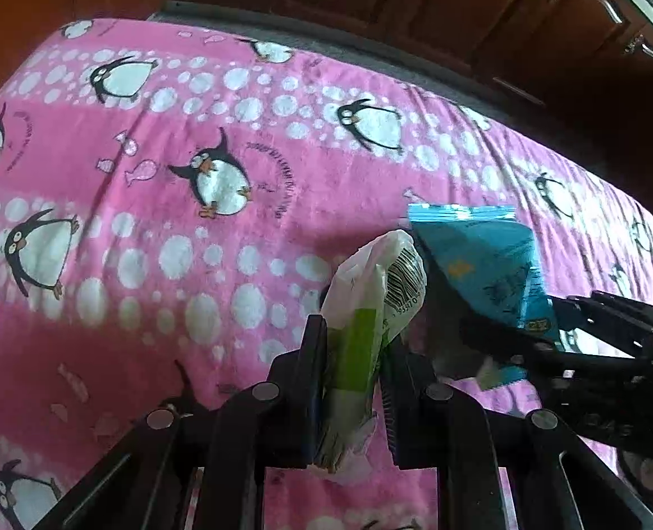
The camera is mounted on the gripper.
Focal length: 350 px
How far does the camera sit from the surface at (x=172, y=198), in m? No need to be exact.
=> ~0.18 metres.
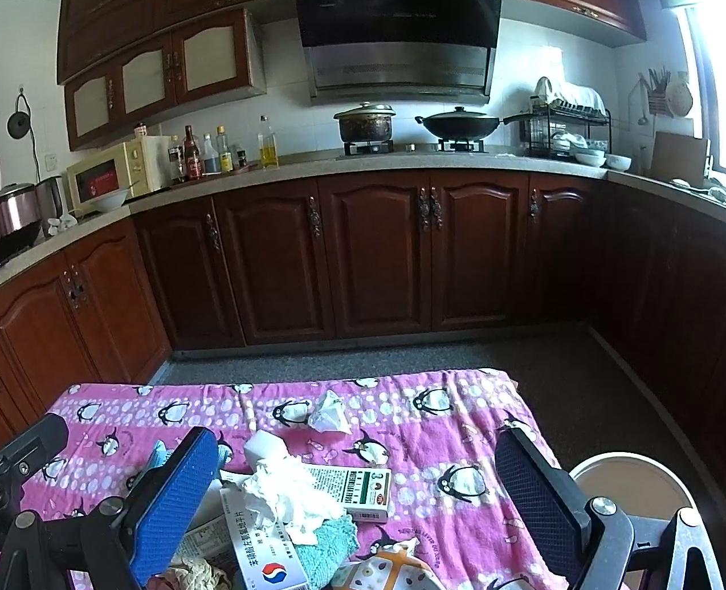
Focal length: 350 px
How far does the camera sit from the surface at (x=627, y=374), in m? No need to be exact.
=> ~1.18 metres.
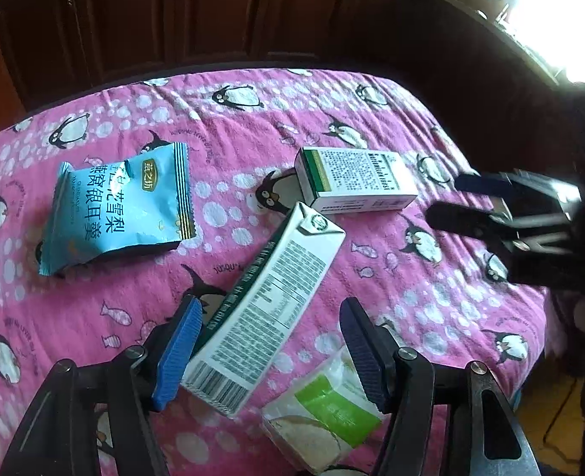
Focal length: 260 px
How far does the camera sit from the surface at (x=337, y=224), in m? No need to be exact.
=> ~0.22 metres.
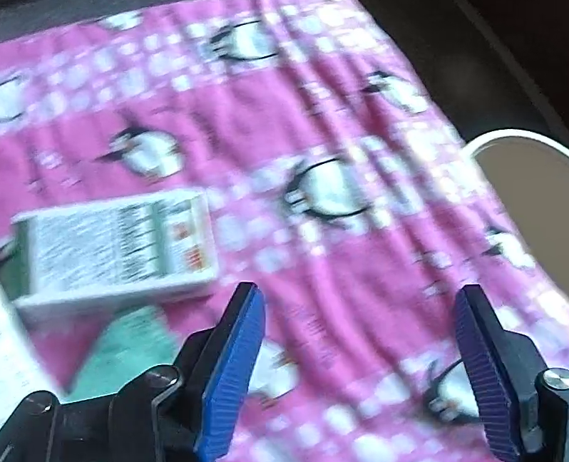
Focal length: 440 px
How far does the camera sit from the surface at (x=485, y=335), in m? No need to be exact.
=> ~0.09 metres.
